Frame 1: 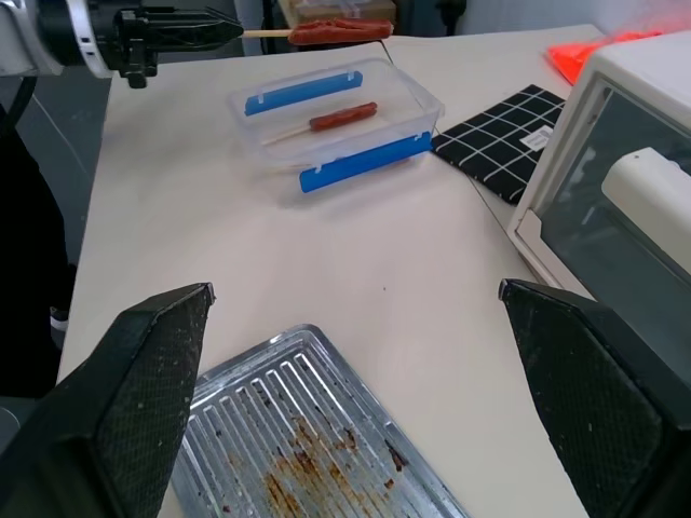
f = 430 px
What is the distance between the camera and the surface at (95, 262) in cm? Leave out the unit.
39.3
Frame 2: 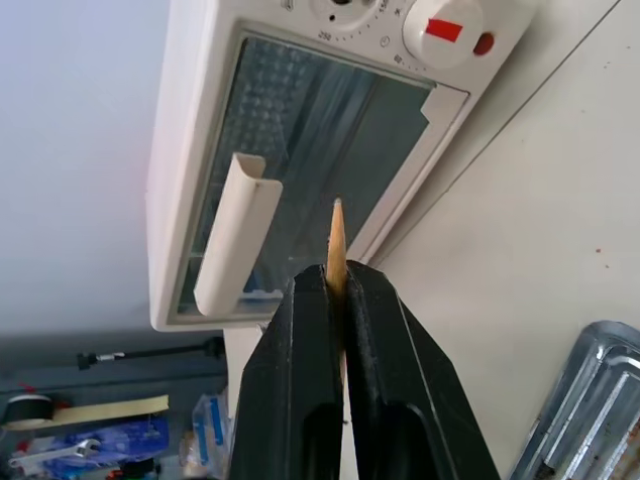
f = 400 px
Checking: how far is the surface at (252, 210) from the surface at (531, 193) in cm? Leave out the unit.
18.0
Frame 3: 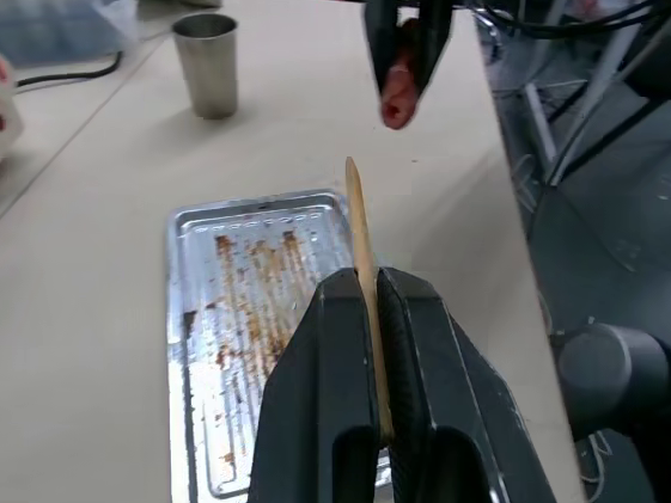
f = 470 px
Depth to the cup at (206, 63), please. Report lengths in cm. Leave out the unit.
42.4
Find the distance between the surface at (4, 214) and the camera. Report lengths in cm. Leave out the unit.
36.5
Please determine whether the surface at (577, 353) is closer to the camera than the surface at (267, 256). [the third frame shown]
no
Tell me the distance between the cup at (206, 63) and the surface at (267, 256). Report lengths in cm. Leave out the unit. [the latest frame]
20.6
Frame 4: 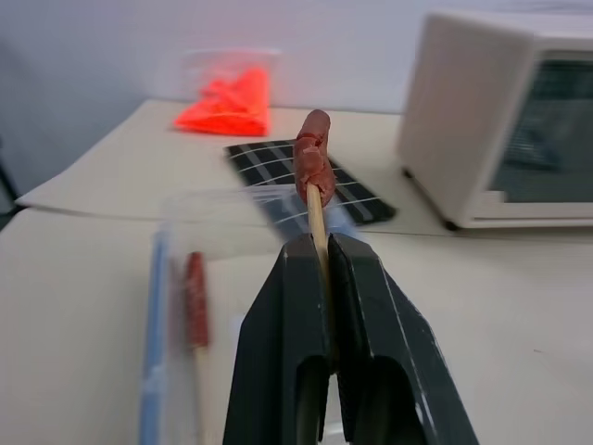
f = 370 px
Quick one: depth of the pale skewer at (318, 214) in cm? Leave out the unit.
10.7
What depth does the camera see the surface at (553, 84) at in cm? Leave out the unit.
27.9
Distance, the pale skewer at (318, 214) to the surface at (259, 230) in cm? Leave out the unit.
22.6
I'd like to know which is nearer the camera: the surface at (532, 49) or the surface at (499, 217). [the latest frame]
surface at (532, 49)
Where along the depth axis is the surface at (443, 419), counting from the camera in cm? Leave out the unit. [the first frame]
30.8
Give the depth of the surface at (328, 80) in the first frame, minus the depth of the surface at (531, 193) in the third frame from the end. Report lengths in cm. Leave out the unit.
24.8
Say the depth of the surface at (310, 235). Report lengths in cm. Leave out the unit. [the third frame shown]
35.4
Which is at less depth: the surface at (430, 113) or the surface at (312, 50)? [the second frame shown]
surface at (312, 50)
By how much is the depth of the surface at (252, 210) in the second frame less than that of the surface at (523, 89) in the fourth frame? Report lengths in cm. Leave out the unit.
4.0
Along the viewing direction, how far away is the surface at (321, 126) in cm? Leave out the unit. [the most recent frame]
15.0
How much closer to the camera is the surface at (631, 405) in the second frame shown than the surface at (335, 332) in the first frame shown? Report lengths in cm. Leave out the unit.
15.4
